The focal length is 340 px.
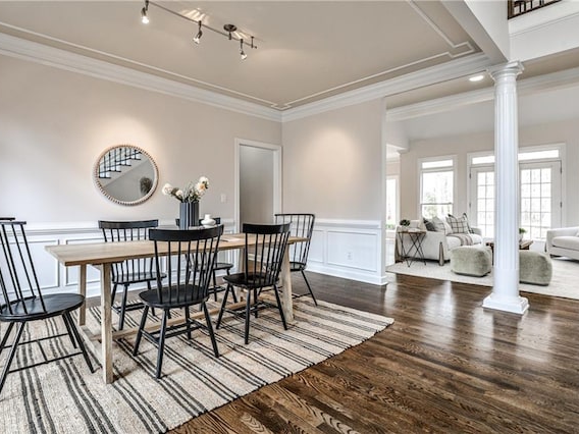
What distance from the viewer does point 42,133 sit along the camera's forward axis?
3475 millimetres

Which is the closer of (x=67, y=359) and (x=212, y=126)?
(x=67, y=359)

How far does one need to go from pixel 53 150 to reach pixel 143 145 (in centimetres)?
92

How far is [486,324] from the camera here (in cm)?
300

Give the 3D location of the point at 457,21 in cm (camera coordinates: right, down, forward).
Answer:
(136, -158, 271)

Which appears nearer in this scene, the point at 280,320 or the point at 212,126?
the point at 280,320

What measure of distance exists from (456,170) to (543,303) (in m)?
5.17

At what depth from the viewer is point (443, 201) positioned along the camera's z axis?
8460 millimetres

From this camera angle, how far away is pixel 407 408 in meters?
1.79

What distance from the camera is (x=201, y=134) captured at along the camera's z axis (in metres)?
4.71

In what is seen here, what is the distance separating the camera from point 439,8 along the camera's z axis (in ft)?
8.80

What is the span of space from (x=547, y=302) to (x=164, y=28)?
4.79 m

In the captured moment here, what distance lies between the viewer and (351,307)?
11.6ft

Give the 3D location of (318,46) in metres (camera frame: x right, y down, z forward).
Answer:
(0.29, -1.70, 3.35)

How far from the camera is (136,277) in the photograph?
287 centimetres

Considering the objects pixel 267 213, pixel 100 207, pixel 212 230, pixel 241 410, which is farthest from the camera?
pixel 267 213

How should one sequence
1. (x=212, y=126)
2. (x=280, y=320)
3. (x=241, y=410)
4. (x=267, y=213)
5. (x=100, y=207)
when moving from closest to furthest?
(x=241, y=410) → (x=280, y=320) → (x=100, y=207) → (x=212, y=126) → (x=267, y=213)

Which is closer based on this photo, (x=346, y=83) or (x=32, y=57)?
(x=32, y=57)

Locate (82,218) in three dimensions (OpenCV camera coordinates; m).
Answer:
(-2.28, 0.02, 3.74)

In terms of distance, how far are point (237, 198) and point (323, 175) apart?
53.8 inches

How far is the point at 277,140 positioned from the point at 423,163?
4813 mm

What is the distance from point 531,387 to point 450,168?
23.6ft

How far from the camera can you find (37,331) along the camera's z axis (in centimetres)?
286
